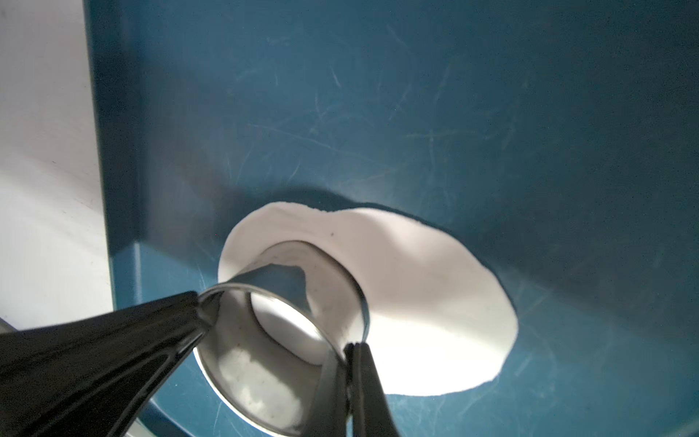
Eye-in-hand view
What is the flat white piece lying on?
A blue tray or board
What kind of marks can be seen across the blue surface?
Thin, light scratches
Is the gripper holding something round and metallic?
Yes
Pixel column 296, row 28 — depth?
about 8.1 centimetres
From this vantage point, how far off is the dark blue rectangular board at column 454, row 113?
about 7.4 centimetres
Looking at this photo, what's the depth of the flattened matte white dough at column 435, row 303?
about 9.3 centimetres
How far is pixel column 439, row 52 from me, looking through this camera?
about 7.1 centimetres
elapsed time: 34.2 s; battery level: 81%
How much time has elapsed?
The elapsed time is 34.2 s.
